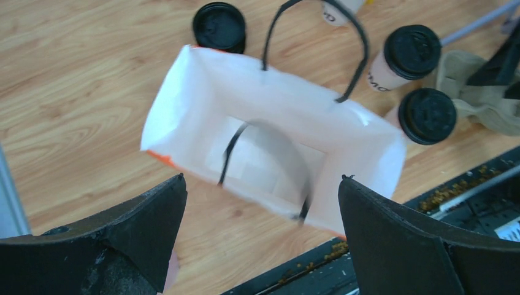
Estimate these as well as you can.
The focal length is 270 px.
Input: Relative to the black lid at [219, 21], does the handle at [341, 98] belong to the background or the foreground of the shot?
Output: the foreground
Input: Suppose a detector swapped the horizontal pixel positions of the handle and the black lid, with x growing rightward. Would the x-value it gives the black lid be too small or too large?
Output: too large
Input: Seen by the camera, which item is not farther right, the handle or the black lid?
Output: the black lid
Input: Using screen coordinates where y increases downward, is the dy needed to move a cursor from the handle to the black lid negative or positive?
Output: negative
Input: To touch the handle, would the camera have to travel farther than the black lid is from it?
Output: no
